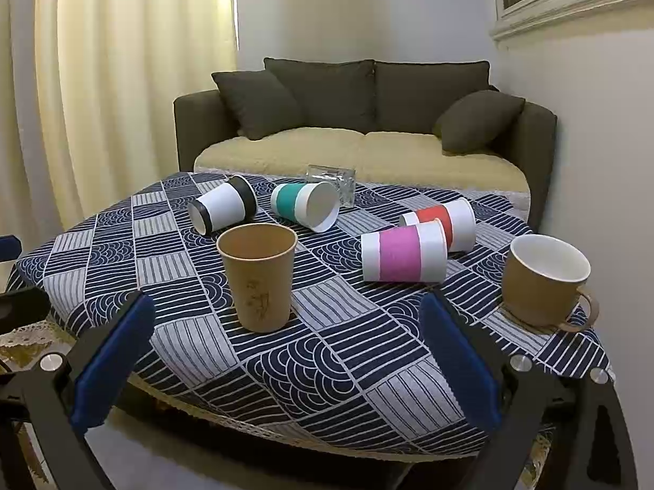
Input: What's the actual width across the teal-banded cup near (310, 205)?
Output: approx. 6.2 centimetres
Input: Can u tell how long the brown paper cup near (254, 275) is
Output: approx. 10.2 centimetres
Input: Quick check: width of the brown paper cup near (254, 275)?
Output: approx. 5.6 centimetres
